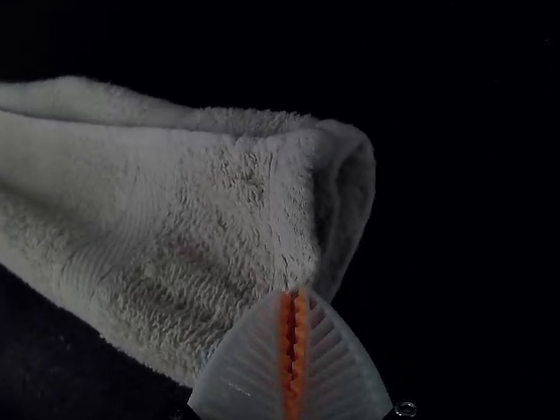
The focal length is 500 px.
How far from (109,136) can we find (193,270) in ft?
0.220

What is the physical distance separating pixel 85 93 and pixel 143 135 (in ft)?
0.166

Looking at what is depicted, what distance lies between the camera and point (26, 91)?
0.213 metres

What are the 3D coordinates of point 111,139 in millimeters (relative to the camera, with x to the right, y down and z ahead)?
(-63, -27, 176)

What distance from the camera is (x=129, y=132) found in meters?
0.170

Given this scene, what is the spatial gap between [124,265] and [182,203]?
0.093 ft

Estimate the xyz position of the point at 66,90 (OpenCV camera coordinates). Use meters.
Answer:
(-0.096, -0.054, 0.198)

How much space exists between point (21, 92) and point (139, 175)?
109 mm

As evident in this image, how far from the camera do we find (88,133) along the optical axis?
0.600 feet

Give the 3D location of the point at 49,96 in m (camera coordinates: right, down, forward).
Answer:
(-0.108, -0.054, 0.202)

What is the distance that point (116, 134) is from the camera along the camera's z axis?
17.4 cm

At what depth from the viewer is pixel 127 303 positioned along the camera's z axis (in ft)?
0.481

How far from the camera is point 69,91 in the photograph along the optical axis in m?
0.197

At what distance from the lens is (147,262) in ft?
0.502

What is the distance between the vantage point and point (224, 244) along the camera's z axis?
0.468ft

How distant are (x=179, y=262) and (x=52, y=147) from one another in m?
0.092

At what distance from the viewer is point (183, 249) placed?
0.150m
